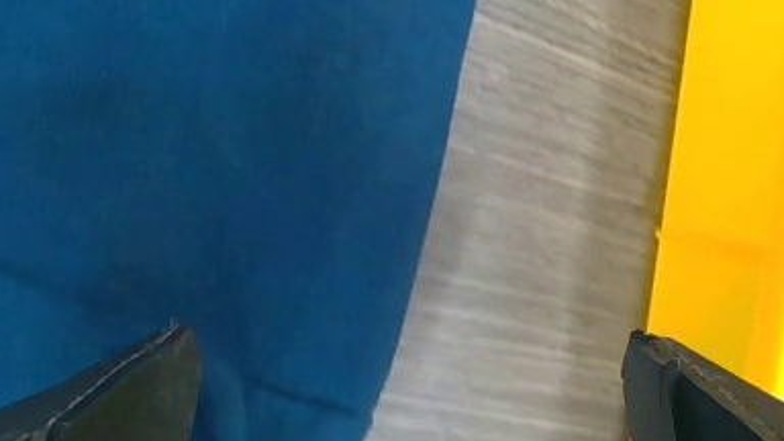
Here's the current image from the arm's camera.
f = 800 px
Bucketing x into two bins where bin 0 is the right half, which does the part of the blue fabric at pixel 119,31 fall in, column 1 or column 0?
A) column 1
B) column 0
A
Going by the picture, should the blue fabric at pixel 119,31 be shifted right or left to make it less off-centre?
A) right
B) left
A
